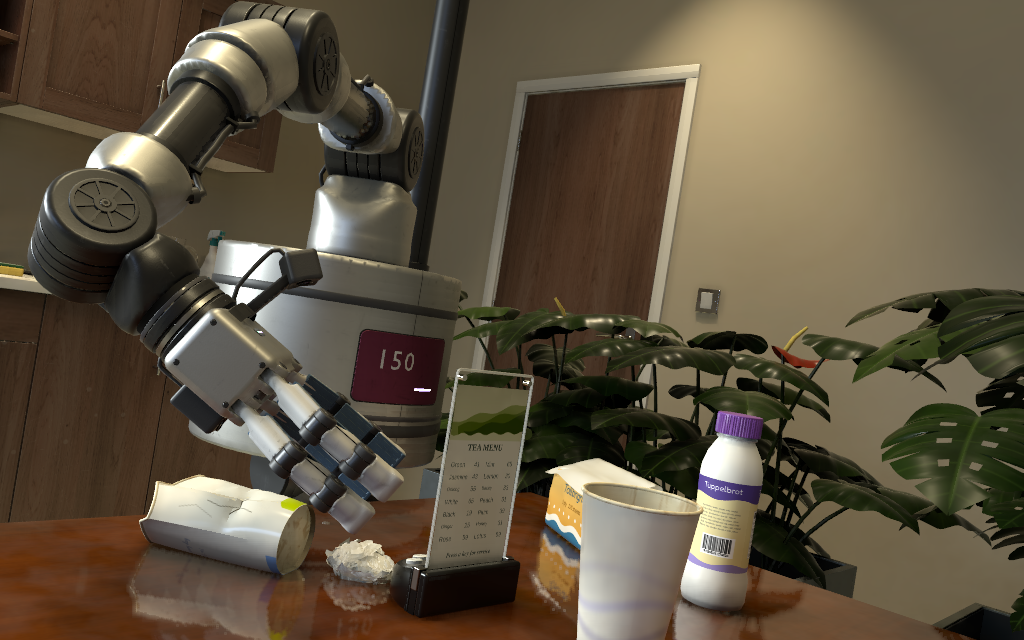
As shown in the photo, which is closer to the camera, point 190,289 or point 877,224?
point 190,289

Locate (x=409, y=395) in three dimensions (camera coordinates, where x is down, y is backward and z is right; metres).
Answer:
(0.098, -1.113, -0.132)

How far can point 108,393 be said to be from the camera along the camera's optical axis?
2.61 meters

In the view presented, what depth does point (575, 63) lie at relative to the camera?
3.55 meters

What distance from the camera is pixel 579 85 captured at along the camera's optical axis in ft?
11.50

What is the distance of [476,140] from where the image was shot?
12.751 ft

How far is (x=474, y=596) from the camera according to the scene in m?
0.71

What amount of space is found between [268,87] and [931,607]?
2422 millimetres

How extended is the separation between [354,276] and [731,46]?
2421 millimetres

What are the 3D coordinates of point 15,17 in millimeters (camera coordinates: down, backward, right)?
(-912, -2596, -1498)

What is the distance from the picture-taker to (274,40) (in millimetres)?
767

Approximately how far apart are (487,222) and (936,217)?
6.048 feet

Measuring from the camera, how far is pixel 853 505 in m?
1.27

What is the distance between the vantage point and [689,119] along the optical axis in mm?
3138

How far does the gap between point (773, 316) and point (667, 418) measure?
1.61 m

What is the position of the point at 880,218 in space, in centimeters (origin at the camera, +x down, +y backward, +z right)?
(-31.3, -265.8, 113.8)

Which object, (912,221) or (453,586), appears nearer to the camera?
(453,586)

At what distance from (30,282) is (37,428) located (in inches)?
16.82

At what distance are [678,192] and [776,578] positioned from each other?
2.30 m

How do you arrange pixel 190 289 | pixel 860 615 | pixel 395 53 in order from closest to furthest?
pixel 190 289
pixel 860 615
pixel 395 53

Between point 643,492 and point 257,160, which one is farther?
point 257,160

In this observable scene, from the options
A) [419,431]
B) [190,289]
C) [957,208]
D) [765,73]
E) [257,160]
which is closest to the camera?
[190,289]

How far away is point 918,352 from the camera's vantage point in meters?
1.02
